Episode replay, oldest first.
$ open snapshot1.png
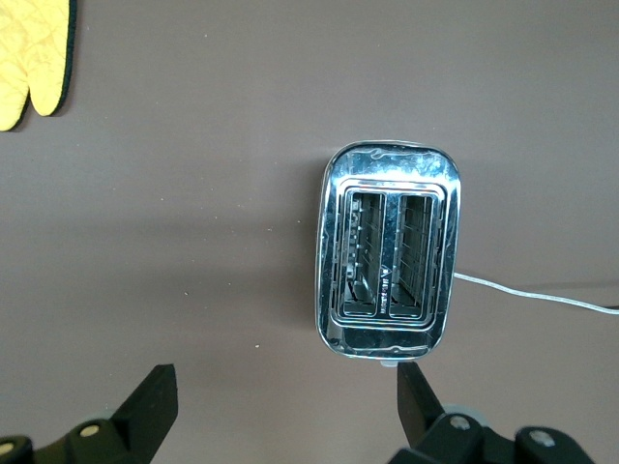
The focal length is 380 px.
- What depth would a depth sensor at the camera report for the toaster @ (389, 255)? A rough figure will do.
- 42 centimetres.
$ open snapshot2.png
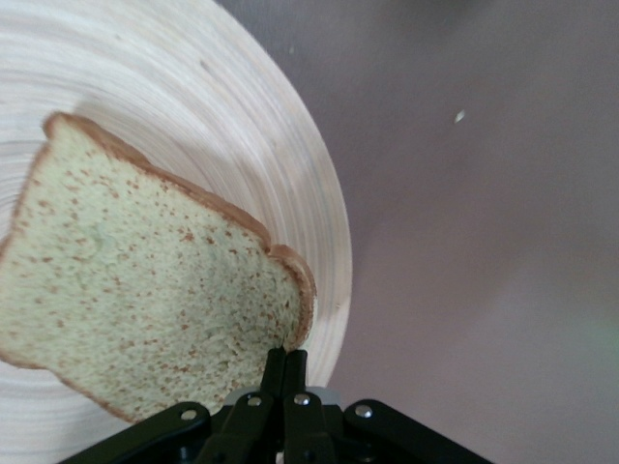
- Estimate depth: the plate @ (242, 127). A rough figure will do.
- 17 centimetres.
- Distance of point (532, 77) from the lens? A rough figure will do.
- 24 centimetres.
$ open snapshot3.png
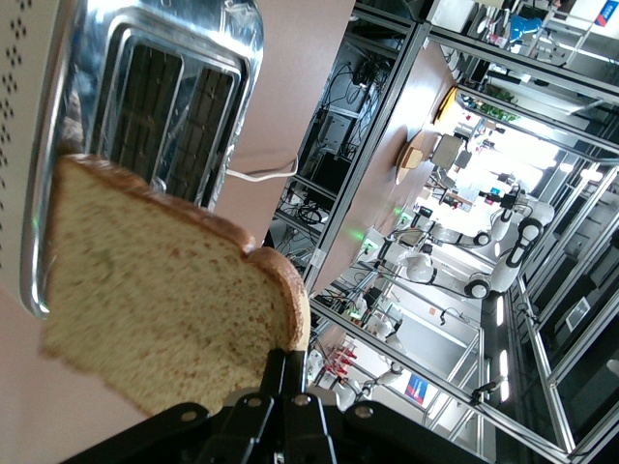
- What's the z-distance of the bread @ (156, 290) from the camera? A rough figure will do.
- 18 centimetres.
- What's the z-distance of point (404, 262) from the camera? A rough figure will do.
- 210 centimetres.
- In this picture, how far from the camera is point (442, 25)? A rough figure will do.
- 140 centimetres.
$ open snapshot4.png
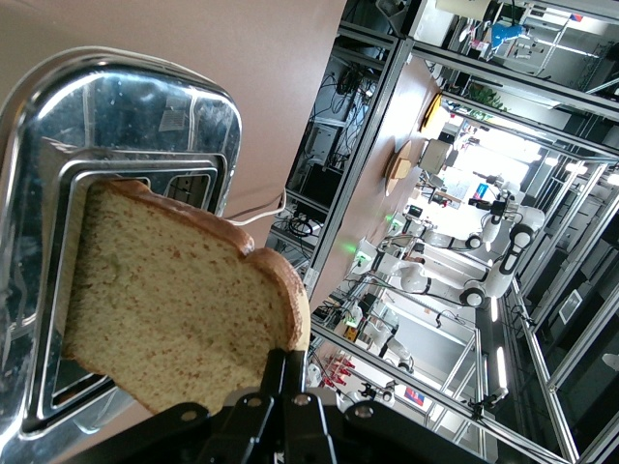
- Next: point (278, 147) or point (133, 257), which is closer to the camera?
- Point (133, 257).
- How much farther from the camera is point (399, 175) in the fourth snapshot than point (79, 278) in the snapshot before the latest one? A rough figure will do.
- 176 centimetres.
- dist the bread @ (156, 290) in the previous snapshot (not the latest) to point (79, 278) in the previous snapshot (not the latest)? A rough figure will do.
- 5 centimetres.
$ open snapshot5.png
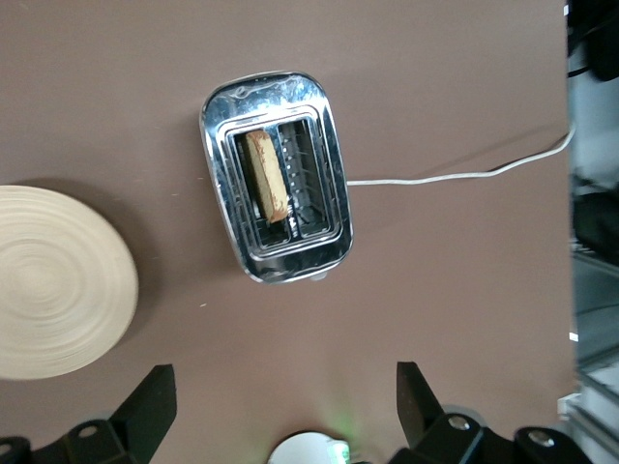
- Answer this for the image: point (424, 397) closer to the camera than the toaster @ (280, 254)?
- Yes.
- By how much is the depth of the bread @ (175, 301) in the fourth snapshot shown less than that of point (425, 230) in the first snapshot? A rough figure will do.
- 26 centimetres.
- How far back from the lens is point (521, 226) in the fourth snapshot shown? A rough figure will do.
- 175 centimetres.
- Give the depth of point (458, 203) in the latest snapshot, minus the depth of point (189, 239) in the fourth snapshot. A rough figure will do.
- 54 centimetres.
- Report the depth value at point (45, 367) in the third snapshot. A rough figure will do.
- 50 centimetres.
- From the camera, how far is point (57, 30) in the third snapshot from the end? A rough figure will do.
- 16 centimetres.
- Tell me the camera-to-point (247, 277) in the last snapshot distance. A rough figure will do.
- 65 centimetres.
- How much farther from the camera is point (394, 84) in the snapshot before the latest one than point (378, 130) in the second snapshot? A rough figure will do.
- 108 centimetres.
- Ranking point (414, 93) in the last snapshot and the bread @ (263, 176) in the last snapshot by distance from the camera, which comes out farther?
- Point (414, 93) in the last snapshot.
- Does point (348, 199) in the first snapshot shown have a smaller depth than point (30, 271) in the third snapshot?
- No.
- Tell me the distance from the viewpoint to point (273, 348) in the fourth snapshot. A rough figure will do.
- 16 centimetres.
